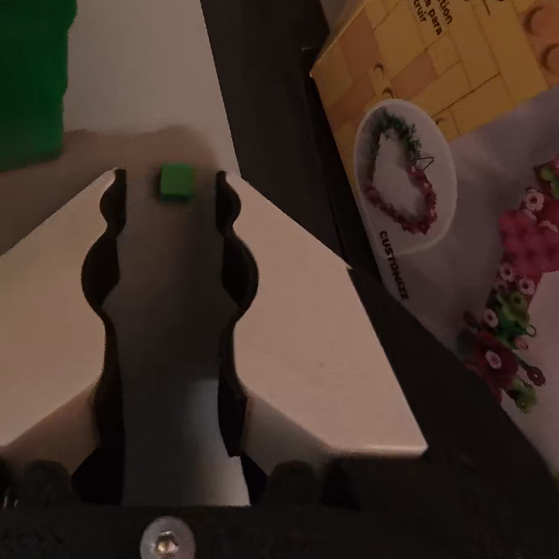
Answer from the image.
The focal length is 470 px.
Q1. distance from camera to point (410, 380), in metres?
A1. 0.082 metres

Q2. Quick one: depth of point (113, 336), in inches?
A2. 3.1 inches

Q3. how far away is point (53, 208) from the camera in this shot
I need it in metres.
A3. 0.136 metres

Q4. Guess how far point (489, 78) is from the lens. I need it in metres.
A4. 0.116 metres

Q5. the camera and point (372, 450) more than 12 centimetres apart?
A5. no

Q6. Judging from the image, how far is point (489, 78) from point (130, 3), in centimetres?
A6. 11.8 centimetres

